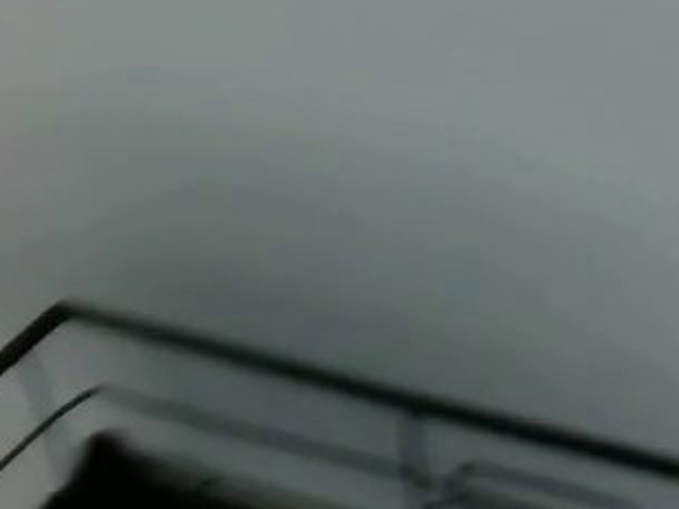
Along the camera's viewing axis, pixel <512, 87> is 0.486 m out.
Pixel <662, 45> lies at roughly 0.451 m from the camera.
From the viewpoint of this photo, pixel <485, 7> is 0.474 m away.
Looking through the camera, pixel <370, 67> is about 0.506 m away.
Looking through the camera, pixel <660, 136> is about 0.469 m away.
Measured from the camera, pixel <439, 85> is 0.500 m away.
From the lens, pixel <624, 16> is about 0.452 m away.
